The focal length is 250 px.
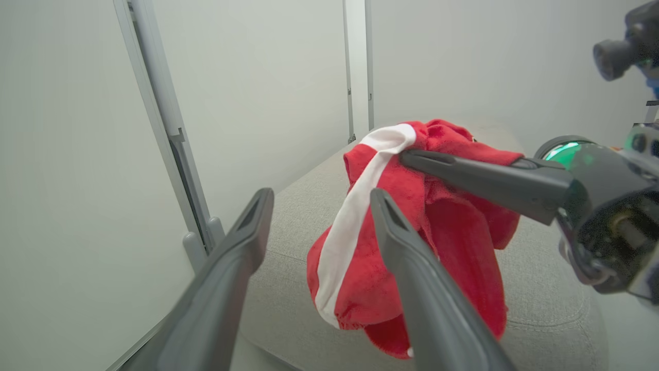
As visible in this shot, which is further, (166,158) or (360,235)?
(166,158)

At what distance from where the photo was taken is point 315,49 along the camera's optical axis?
1.10 metres

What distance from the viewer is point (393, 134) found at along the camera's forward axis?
0.500 feet

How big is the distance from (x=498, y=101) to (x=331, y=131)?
0.77m

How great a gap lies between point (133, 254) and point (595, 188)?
71.2 centimetres

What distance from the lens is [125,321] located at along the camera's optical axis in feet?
1.73

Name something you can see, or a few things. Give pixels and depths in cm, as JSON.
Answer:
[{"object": "jersey", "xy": [453, 247], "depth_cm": 15.1}]

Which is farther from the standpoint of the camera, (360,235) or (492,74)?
(492,74)

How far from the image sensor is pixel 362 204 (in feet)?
0.47

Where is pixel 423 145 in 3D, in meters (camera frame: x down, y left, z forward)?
(-0.020, -0.056, 0.150)

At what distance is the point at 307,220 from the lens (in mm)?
439

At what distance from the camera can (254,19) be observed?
764 mm

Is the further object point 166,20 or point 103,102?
point 166,20

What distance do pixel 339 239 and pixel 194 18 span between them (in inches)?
27.68

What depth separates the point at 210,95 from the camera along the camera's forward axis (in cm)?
66.4

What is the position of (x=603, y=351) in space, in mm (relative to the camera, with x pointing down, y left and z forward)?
(181, -286, 241)

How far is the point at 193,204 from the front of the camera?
0.67 metres

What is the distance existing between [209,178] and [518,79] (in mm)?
1237
